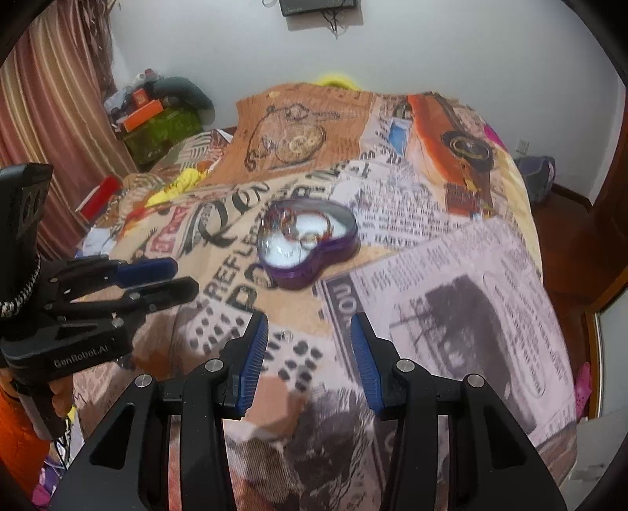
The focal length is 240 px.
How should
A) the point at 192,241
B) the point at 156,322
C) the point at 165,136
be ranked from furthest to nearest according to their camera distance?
the point at 165,136 > the point at 192,241 > the point at 156,322

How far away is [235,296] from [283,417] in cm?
12.3

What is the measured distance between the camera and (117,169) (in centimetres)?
133.1

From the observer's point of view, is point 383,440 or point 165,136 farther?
point 165,136

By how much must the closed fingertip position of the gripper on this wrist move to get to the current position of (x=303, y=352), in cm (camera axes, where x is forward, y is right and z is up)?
(5.5, -0.2, -3.6)

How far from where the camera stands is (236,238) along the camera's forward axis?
281 mm

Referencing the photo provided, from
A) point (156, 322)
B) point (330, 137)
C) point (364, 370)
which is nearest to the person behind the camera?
point (364, 370)

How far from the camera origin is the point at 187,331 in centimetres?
20.1

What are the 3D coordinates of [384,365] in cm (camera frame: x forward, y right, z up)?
(7.8, 2.8, -3.8)

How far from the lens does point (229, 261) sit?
25.2 cm

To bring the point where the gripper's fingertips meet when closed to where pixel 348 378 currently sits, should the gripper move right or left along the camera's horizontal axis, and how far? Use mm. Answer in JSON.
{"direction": "right", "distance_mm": 31}

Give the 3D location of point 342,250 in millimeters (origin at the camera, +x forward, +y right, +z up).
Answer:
(230, 35, 9)

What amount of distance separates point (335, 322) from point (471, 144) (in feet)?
1.89

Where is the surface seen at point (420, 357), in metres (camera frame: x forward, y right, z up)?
(0.163, 0.089, -0.075)

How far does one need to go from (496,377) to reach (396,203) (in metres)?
0.22

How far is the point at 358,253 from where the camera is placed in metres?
0.24

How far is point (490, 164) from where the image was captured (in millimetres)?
421

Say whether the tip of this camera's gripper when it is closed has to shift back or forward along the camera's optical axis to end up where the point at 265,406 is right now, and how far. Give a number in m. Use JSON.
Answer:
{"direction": "forward", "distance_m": 0.020}

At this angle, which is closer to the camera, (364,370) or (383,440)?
(364,370)

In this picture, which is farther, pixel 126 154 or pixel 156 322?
pixel 126 154

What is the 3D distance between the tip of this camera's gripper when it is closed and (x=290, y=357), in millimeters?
68

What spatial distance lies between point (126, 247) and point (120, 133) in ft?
5.20

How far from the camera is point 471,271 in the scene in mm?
200

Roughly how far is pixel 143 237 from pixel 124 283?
226 millimetres

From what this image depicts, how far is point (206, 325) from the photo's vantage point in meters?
0.21

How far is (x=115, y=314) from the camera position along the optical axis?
10.1 centimetres

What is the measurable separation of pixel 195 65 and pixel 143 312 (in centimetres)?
183.4
